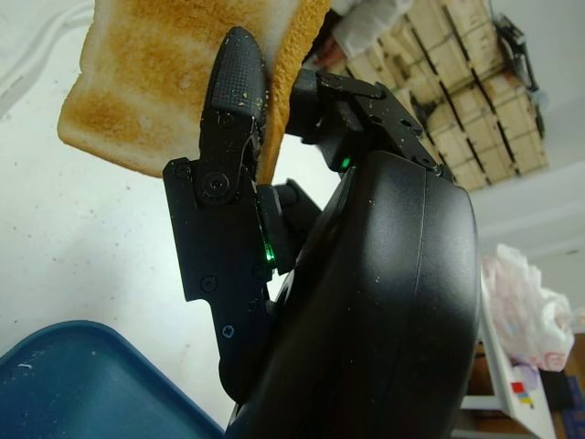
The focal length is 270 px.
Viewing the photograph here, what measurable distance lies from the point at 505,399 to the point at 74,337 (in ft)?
4.272

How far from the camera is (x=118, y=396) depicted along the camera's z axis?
0.520 feet

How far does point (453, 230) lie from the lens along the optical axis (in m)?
0.069

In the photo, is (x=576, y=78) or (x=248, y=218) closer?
(x=248, y=218)

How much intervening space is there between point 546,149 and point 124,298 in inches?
150.75

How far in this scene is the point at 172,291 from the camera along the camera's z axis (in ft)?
0.691

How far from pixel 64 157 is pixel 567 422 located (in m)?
2.150

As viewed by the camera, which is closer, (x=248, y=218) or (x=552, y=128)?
(x=248, y=218)

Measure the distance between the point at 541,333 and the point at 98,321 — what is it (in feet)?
4.732

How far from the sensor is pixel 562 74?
2448 mm

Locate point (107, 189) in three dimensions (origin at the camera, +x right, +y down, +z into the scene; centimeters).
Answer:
(-13.1, -1.9, 20.5)

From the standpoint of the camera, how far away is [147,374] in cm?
16.9

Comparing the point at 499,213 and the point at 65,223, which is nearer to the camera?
the point at 65,223

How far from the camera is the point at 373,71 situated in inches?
112.99

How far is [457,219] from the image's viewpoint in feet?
0.234

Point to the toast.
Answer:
(155, 82)

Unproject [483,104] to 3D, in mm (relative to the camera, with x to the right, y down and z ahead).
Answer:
(2014, -1104, 2734)

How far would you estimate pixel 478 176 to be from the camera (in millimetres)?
3062
